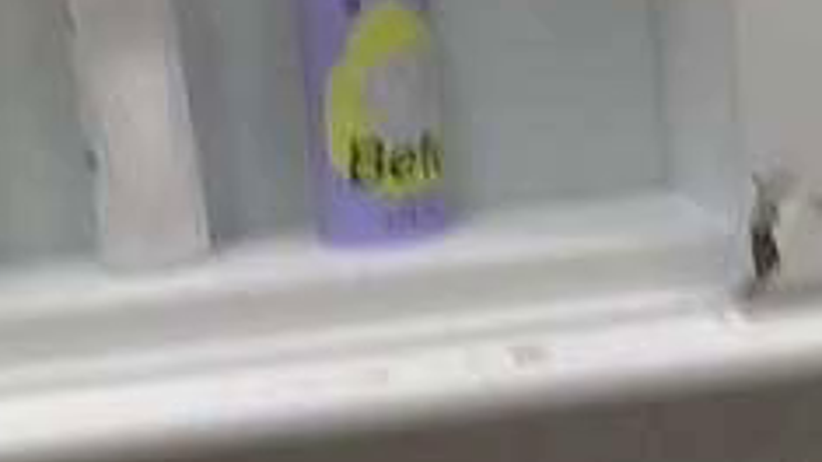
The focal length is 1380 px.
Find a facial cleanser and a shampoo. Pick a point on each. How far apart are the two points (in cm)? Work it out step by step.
Facial cleanser: pixel (127, 57), depth ≈ 44.4 cm
Shampoo: pixel (372, 75), depth ≈ 44.8 cm
Difference across the image ≈ 7.9 cm
Depth difference = 44.8 - 44.4 = 0.4 cm
Distance = √(difference across the image² + depth difference²) = √(7.9² + 0.4²) = 7.9 cm
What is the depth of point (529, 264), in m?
0.425
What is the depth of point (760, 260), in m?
0.415
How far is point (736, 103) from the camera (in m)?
0.415
